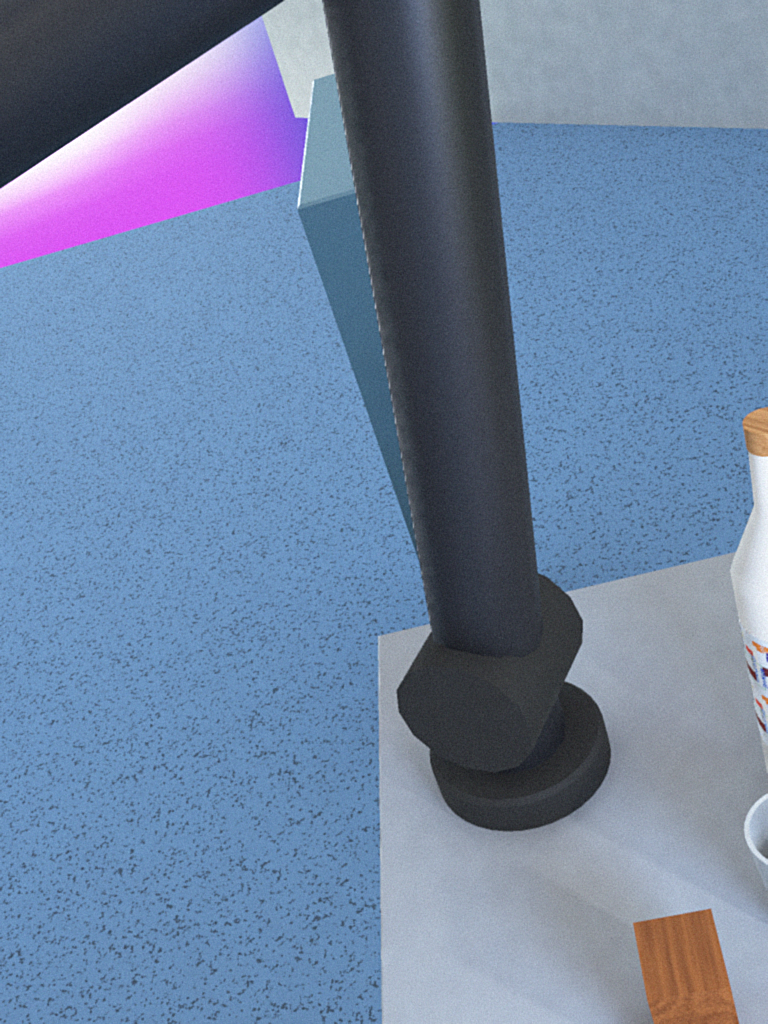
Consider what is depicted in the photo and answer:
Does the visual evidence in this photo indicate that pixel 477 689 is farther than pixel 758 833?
Yes

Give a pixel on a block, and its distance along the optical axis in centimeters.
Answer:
(685, 970), 77.4 centimeters

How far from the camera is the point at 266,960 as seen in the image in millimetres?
2120

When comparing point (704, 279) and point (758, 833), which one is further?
point (704, 279)

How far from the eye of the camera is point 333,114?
1.97 m

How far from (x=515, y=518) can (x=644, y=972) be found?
0.29 meters

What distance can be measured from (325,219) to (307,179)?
97 mm

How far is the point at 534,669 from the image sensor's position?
94.0cm

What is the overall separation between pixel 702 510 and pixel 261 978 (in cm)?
130.8

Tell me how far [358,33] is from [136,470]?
3018 mm

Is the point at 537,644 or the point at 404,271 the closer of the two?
the point at 404,271

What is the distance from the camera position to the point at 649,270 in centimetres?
369.9

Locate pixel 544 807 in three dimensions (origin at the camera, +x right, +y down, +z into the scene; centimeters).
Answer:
(11.9, 21.9, 97.9)

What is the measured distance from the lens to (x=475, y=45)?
0.69 m

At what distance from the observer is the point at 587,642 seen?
1.15 meters

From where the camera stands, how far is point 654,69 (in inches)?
174.76

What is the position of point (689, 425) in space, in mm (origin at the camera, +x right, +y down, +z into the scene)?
(698, -198, 3013)

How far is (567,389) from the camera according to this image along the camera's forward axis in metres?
3.30
